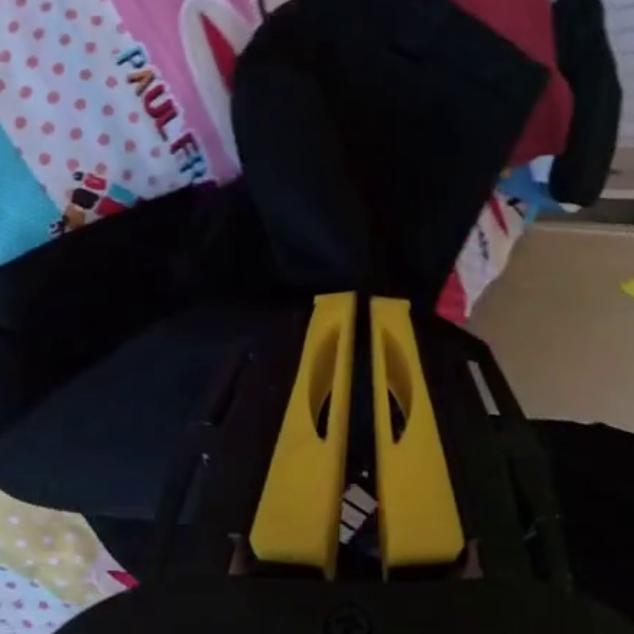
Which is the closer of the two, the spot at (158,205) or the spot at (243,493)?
the spot at (243,493)

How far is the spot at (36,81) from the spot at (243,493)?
around 27.2 centimetres

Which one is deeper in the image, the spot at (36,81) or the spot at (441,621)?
the spot at (36,81)

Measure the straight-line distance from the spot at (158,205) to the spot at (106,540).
around 23.8 centimetres

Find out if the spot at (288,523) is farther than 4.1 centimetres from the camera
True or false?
true

